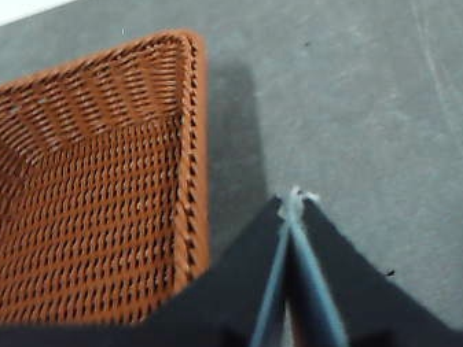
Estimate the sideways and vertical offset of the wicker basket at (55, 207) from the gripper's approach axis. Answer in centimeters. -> 16 centimeters to the left, 15 centimeters down
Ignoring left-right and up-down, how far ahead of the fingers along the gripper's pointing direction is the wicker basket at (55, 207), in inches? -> 10 inches
